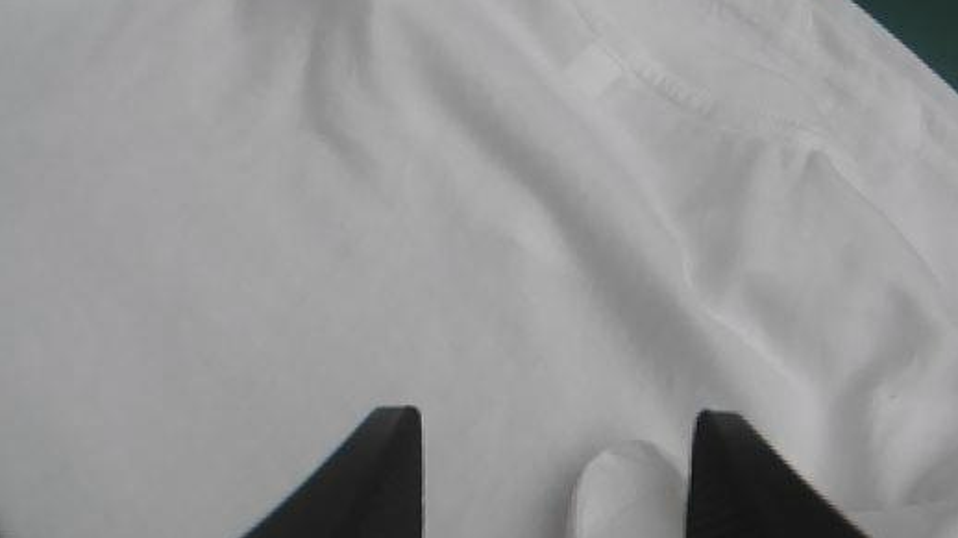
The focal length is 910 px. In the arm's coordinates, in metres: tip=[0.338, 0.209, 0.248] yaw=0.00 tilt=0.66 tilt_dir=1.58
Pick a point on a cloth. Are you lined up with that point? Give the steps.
Cloth: at (479, 130)
Spot straight below the gripper: (548, 496)
Error right in the picture ~ -0.025 m
Error up in the picture ~ 0.119 m
Picture right, in the arm's axes = (cos(yaw), sin(yaw)) = (cos(0.00), sin(0.00)) = (1.000, 0.000)
Picture up, in the arm's axes = (-sin(yaw), cos(yaw)) = (0.000, 1.000)
Move = error right * picture right + error up * picture up = -0.025 * (1.000, 0.000) + 0.119 * (0.000, 1.000) = (-0.025, 0.119) m
New position = tip + move = (0.338, 0.209) + (-0.025, 0.119) = (0.313, 0.328) m
Distance to move = sqrt((-0.025)**2 + 0.119**2) = 0.122 m
Lined up (within 0.02 m)? 0.122 >= 0.02, so no
